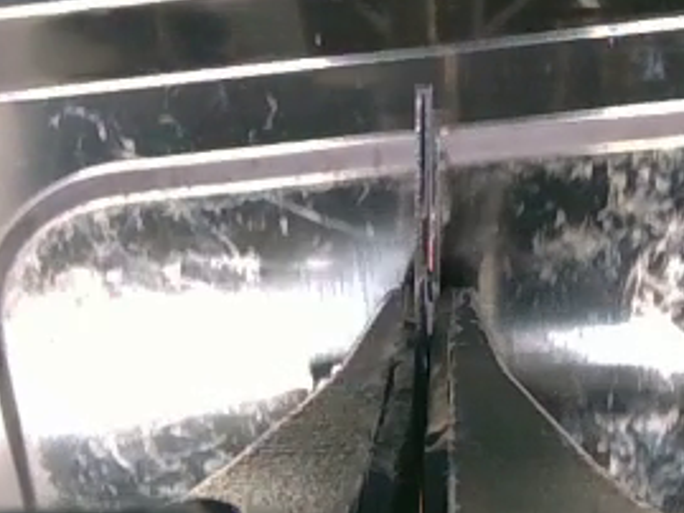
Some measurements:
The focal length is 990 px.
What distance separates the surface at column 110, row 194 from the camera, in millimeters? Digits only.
158
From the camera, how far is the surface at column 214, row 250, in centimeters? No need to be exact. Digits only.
16
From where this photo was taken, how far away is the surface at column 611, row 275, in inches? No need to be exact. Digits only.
6
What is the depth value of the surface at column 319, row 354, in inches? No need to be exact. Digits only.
6
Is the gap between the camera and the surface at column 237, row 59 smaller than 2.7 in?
No.
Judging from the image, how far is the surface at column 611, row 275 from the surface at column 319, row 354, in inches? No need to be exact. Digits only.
2
